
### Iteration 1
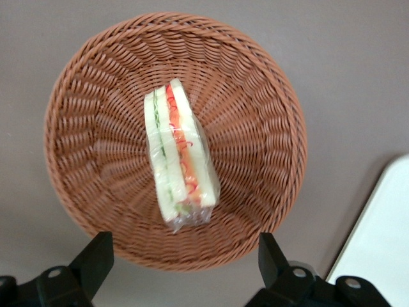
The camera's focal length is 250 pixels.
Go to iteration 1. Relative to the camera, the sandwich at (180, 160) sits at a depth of 226mm.

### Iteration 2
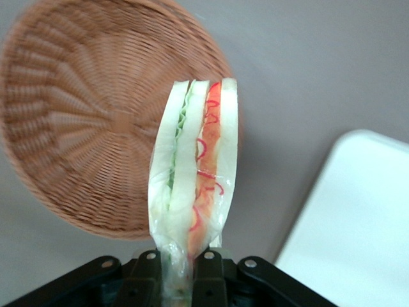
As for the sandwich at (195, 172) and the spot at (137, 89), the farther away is the spot at (137, 89).

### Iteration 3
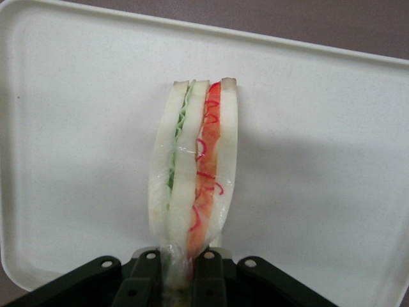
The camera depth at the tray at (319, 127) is 203mm.
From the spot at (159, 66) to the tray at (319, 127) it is 140mm.
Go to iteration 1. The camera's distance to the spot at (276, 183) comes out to 294mm.
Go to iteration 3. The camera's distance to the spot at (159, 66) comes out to 199mm.
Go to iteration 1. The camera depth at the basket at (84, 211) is 304mm.
